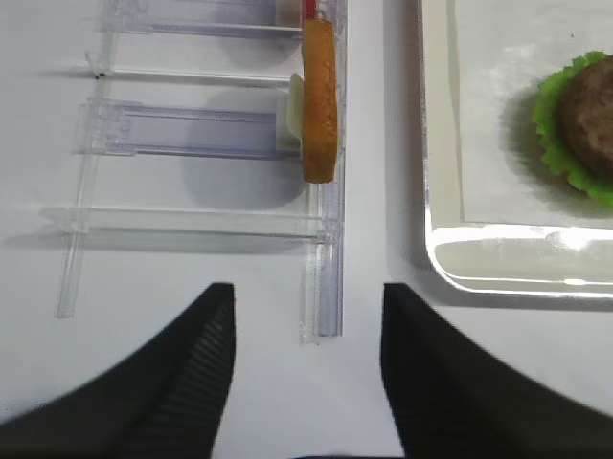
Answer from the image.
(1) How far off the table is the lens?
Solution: Around 32.1 centimetres.
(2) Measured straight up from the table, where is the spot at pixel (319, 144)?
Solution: Around 8.5 centimetres.
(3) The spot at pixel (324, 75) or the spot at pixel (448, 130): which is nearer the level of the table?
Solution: The spot at pixel (448, 130).
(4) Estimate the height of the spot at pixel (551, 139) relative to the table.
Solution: Around 2.5 centimetres.
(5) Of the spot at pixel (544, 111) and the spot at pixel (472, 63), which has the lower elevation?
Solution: The spot at pixel (472, 63).
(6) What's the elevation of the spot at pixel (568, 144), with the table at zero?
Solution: Around 2.9 centimetres.
